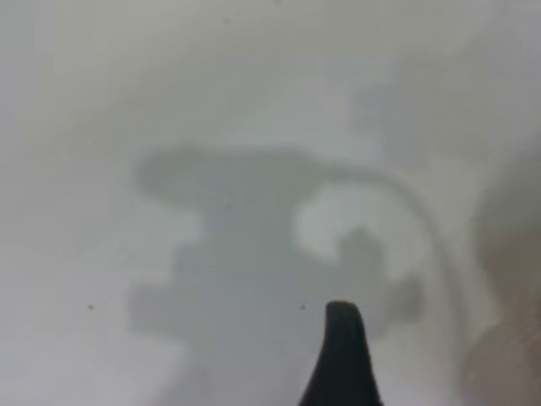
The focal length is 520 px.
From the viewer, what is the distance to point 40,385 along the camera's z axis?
0.974 feet

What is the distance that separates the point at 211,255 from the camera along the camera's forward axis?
0.990 ft

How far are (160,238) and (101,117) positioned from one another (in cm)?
7.7

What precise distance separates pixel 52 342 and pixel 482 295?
250 millimetres

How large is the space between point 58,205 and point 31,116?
2.11 inches

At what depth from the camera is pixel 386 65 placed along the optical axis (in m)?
0.307

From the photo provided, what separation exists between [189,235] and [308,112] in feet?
0.329

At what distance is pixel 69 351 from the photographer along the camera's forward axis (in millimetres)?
298

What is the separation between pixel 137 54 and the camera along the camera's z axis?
0.301 meters

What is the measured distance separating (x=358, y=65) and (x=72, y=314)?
0.219 m

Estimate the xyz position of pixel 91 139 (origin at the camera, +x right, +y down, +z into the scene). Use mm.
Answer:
(-106, -40, 299)

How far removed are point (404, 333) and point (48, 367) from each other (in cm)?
20.6

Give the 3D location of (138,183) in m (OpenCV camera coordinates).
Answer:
(-0.080, -0.015, 0.300)

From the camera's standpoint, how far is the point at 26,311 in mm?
297

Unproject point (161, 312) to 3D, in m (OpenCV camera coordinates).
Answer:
(-0.066, 0.060, 0.300)

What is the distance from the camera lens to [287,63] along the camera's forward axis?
1.000ft

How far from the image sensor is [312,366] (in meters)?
0.304

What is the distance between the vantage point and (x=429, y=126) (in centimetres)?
30.7
